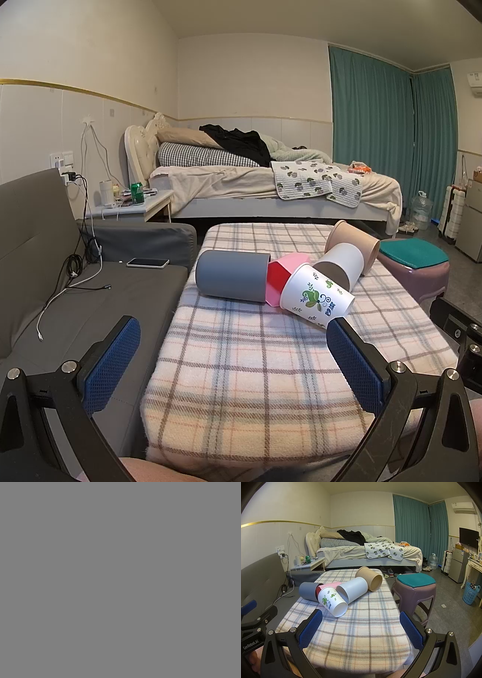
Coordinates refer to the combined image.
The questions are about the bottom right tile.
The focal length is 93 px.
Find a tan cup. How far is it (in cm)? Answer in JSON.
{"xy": [369, 579], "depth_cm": 34.2}
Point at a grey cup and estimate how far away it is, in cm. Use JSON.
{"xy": [308, 592], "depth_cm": 30.0}
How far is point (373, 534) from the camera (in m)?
2.652
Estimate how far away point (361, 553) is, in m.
1.490
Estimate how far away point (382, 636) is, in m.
0.193
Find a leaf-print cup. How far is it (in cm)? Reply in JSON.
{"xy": [333, 601], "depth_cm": 24.0}
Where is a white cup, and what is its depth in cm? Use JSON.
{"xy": [353, 589], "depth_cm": 29.5}
